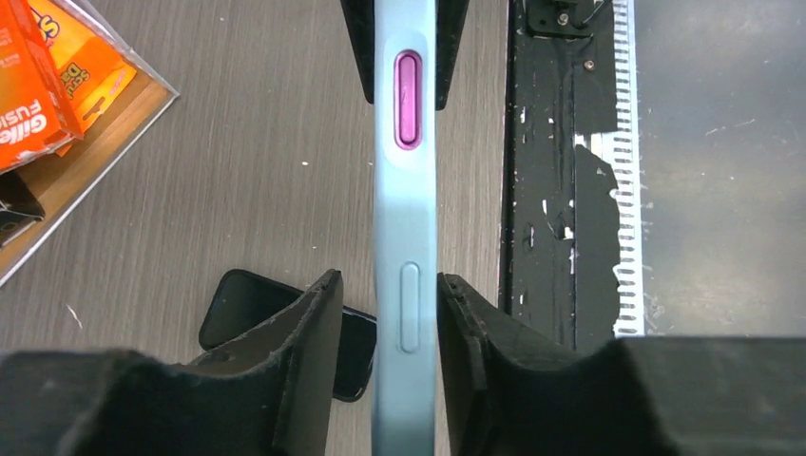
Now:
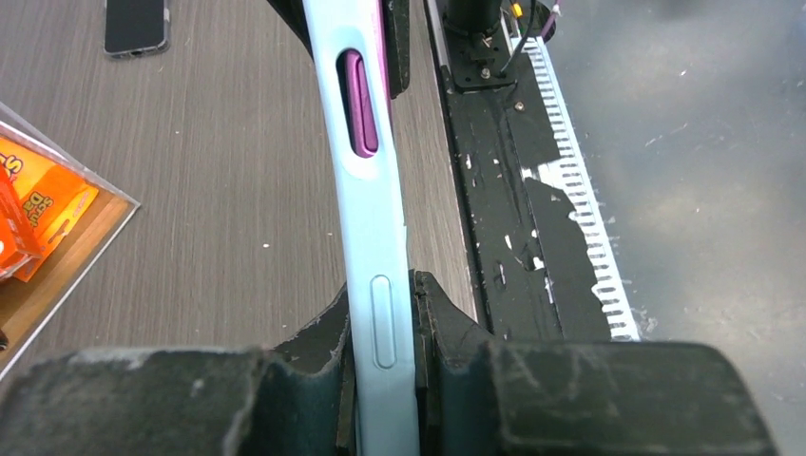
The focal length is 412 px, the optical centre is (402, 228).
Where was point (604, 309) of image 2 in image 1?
[620, 289]
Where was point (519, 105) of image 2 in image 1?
[589, 64]
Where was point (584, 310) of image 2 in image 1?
[600, 286]
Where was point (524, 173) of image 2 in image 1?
[576, 139]
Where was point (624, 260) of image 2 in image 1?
[651, 247]
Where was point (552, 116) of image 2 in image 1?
[620, 82]
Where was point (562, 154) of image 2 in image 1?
[619, 126]
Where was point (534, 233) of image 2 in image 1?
[572, 203]
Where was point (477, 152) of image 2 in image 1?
[534, 106]
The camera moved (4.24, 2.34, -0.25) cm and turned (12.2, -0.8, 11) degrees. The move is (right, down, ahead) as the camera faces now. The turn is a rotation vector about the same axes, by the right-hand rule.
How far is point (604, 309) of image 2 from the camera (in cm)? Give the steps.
In image 1: (620, 289)
Lens distortion: small
Without the rotation = (620, 289) rotated by (-12.2, 0.8, -11) degrees = (654, 336)
Disparity in x = 654 - 604 = 50 px
Pixels from centre = 654 - 402 = 252 px
Depth = (focal length * move right - pixels from centre * move ahead) / disparity = (412 * 4.24 - 252 * (-0.25)) / 50 = (1746.88 - (-63)) / 50 = 1809.88 / 50 = 36.2 cm
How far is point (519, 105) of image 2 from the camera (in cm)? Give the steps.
In image 1: (589, 64)
Lens distortion: small
Without the rotation = (589, 64) rotated by (-12.2, 0.8, -11) degrees = (559, 127)
Disparity in x = 559 - 519 = 40 px
Pixels from centre = 559 - 402 = 157 px
Depth = (focal length * move right - pixels from centre * move ahead) / disparity = (412 * 4.24 - 157 * (-0.25)) / 40 = (1746.88 - (-39.25)) / 40 = 1786.13 / 40 = 44.7 cm
